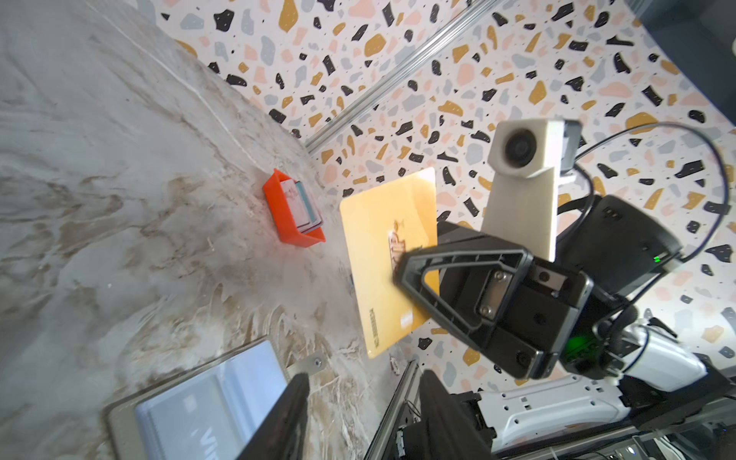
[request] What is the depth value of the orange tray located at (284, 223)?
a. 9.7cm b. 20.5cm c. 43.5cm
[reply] c
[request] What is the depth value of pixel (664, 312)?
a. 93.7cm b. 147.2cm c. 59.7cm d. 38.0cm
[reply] c
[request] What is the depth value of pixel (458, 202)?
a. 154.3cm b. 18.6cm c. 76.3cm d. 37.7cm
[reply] c
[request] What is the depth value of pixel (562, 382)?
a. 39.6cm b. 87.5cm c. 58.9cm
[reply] a
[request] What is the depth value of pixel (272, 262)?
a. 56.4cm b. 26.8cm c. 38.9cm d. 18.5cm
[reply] c
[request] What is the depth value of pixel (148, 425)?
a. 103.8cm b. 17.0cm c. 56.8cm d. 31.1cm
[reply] b
